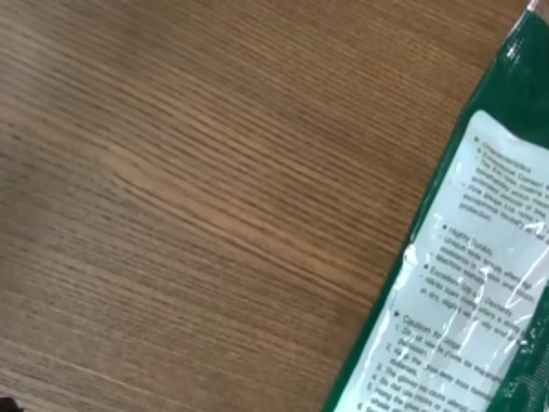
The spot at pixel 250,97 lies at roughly 0.211 metres from the camera.
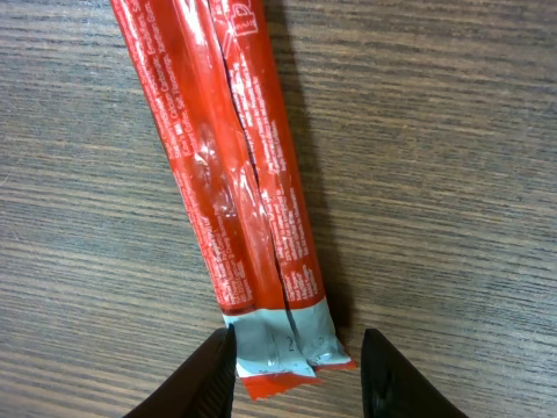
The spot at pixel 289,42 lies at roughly 0.078 metres from the camera.
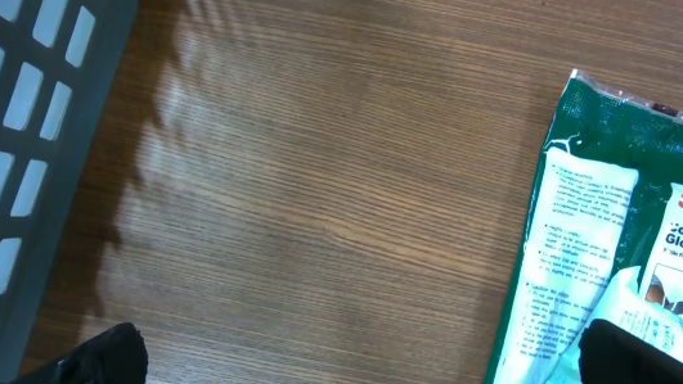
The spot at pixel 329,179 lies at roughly 0.241 metres from the camera.
